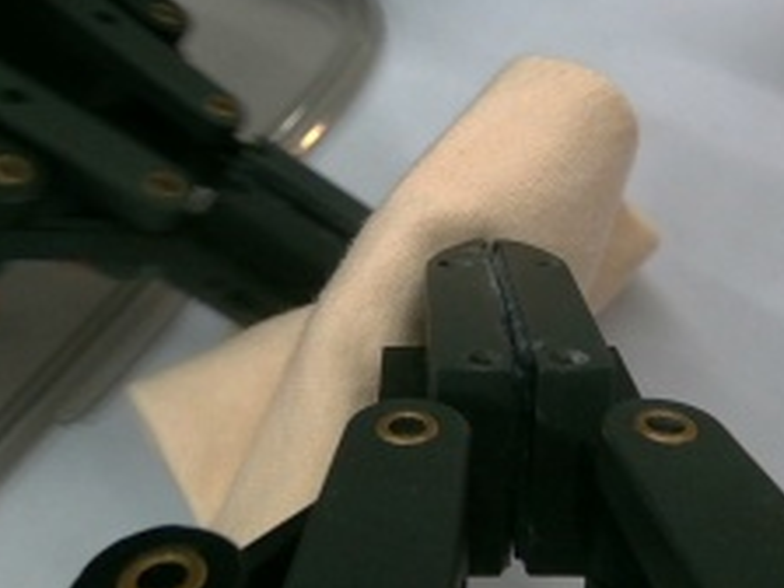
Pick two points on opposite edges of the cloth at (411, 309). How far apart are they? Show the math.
Real size: about 7.4 cm
Endpoints: (191, 498), (635, 118)
Size in the image = sqrt((635 - 191)^2 + (498 - 118)^2) = 584 px
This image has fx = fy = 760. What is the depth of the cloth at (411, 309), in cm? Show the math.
Distance = focal length * real size / size in the image = 760 * 7.4 / 584 = 9.6 cm
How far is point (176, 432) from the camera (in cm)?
9.8
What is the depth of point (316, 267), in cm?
13.0
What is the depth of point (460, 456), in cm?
6.1
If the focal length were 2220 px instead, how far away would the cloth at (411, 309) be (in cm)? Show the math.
Distance = focal length * real size / size in the image = 2220 * 7.4 / 584 = 28.1 cm
